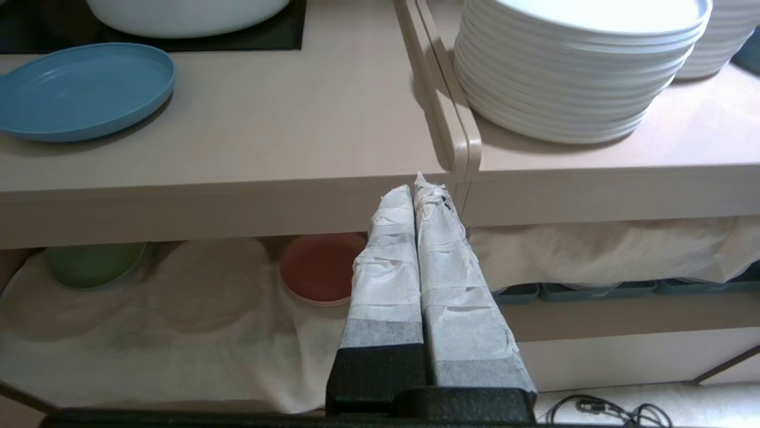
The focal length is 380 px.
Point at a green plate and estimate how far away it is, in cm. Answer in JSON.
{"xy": [95, 264], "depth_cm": 77.5}
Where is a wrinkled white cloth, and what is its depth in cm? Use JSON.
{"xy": [148, 357], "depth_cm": 69.9}
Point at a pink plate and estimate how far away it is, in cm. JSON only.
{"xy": [320, 267], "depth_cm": 77.7}
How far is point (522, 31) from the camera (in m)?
0.344
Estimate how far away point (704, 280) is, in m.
0.809
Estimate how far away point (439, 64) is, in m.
0.466
